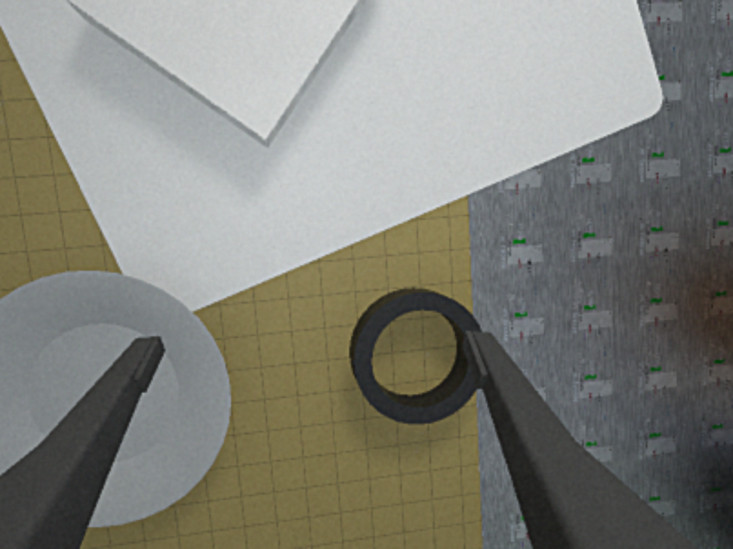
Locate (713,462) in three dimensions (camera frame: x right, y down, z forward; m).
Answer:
(1.023, 0.558, 1.334)

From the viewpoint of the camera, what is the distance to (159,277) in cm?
29.4

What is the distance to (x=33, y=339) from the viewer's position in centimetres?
27.4

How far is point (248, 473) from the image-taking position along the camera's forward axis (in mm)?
325

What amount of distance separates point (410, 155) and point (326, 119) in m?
0.070

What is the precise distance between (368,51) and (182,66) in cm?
13.4

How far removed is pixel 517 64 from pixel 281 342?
0.934ft

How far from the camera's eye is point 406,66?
1.025 ft

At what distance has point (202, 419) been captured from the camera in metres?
0.300

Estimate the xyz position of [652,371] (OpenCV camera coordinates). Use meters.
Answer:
(0.805, 0.275, 1.257)

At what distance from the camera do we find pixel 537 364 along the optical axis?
1.185 metres

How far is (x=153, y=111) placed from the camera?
0.280 m

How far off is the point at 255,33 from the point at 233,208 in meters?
0.118

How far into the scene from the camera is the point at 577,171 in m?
1.142
